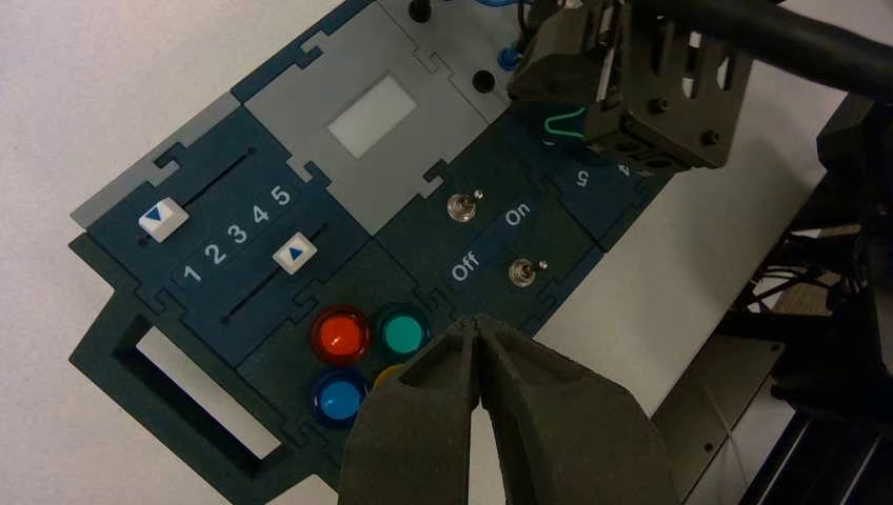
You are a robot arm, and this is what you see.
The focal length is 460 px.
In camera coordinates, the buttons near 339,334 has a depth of 9 in.
